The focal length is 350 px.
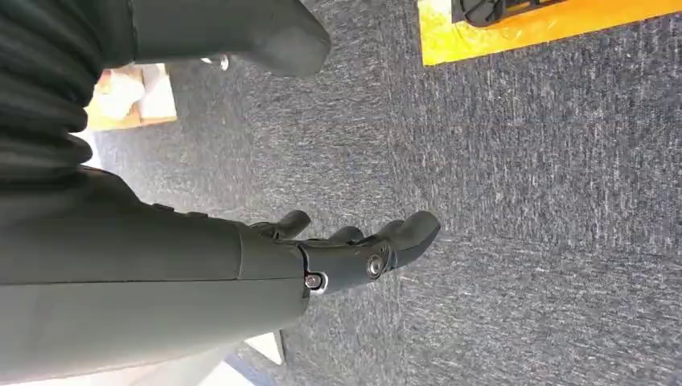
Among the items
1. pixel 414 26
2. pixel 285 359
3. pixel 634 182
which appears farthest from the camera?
pixel 285 359

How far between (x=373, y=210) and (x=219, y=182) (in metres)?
0.716

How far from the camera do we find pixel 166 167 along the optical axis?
160.5 cm

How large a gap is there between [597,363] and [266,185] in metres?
0.885

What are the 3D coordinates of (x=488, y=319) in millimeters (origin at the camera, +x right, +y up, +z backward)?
(286, -242, -674)

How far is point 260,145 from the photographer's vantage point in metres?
1.056

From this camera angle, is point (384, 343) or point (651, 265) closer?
point (651, 265)

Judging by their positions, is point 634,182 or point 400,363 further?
point 400,363

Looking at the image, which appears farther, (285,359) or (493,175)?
(285,359)

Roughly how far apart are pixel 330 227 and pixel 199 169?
71.5cm

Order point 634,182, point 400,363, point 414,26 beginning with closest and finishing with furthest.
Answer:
point 634,182
point 414,26
point 400,363

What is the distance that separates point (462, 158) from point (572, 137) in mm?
173

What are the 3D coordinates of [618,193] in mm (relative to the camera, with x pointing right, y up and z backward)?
(393, 3, -488)

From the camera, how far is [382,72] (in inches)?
27.59

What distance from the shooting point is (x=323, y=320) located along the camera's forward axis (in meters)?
1.048

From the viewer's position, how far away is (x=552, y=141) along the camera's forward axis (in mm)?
526

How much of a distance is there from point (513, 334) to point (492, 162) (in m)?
0.330

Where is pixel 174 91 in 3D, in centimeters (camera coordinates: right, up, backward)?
(-65.6, 41.1, -136.2)

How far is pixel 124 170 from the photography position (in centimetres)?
206.4

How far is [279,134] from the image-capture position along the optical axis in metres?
0.977

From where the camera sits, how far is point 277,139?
39.00 inches

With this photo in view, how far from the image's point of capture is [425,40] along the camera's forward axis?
62.3cm

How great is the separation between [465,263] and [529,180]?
0.206m
